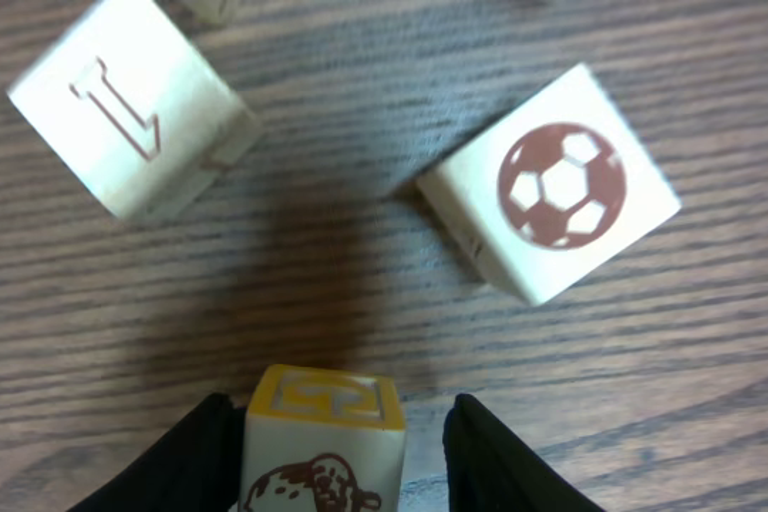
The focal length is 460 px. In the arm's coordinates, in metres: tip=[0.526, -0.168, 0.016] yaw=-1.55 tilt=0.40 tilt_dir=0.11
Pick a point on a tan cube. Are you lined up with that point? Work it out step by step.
Tan cube: at (551, 192)
Going straight down, the gripper lands at: (325, 420)
Offset right in the picture ≈ 0.038 m
Offset up in the picture ≈ 0.046 m
Picture right, in the arm's axes = (cos(yaw), sin(yaw)) = (cos(-1.55), sin(-1.55)) = (0.021, -1.000)
Picture up, in the arm's axes = (-sin(yaw), cos(yaw)) = (1.000, 0.021)
Move = offset right × picture right + offset up × picture up = 0.038 × (0.021, -1.000) + 0.046 × (1.000, 0.021) = (0.047, -0.037) m
Target = tip + move = (0.526, -0.168) + (0.047, -0.037) = (0.573, -0.205) m
Length of the move = √(0.047² + (-0.037)²) = 0.060 m
Lined up (within 0.02 m)? 0.060 ≥ 0.02, so no
